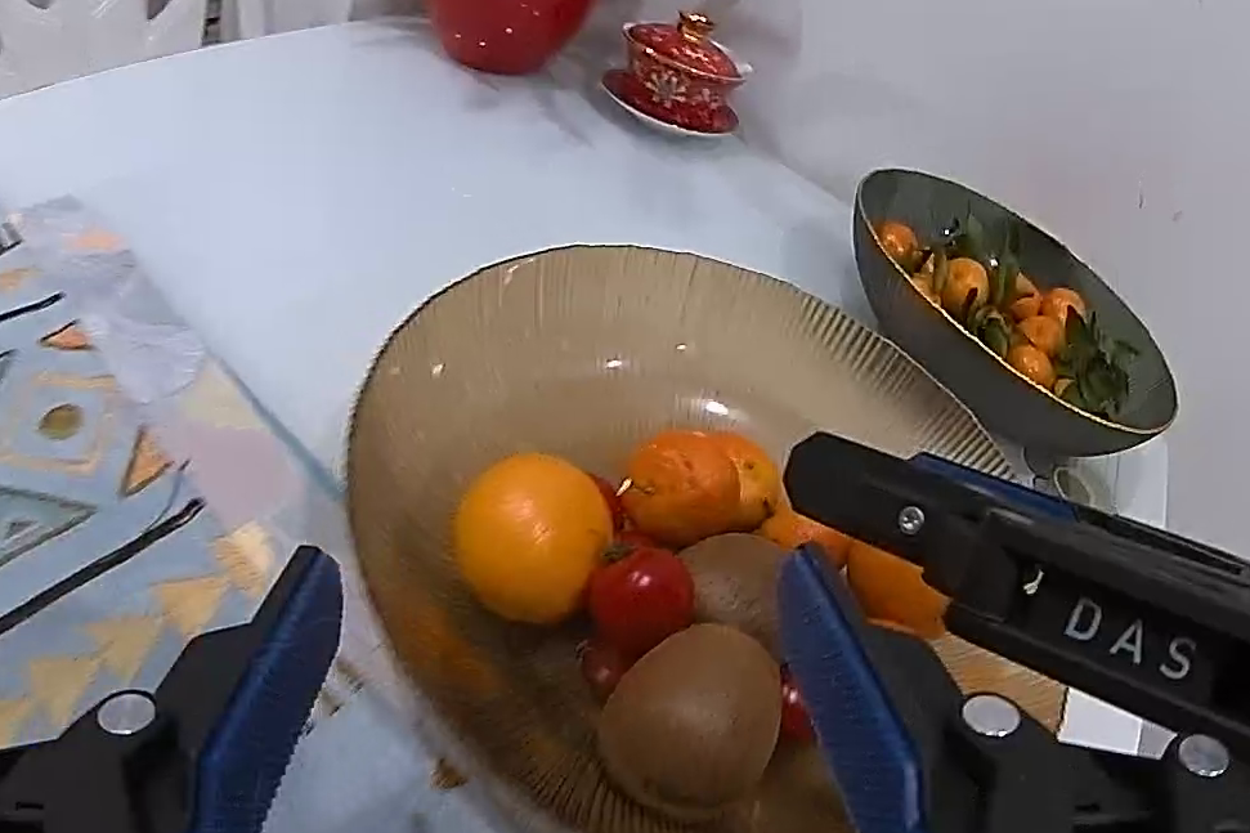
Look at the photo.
Relative to the orange at (528, 519), where is the small red fruit at (643, 600) along the camera's left/right, up/down and forward/back axes? (Unit: millimeters) Positive means right and up and forward. Answer in JSON.
Answer: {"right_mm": 35, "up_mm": -24, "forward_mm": -11}
Is the orange at (528, 519) slimmer than 20 mm? Answer in JSON.
Answer: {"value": false}
